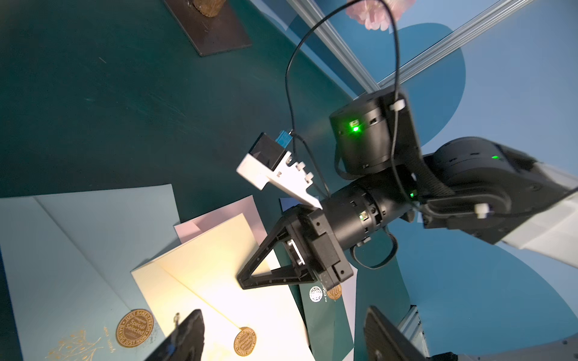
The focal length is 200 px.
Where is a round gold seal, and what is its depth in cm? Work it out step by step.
Position in the image: (135, 325)
Edges: (123, 317), (146, 339)
Span in the image = √((146 - 123)² + (339 - 317)²) = 32 px
Physical span ≈ 2.5 cm
Distance from the camera = focal length × physical span / span in the image = 200 × 2.5 / 32 = 15.6 cm
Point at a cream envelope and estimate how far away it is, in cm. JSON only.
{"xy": [201, 266], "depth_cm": 20.7}
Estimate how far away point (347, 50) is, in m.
0.509
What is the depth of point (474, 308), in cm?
54.8
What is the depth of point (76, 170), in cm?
16.2
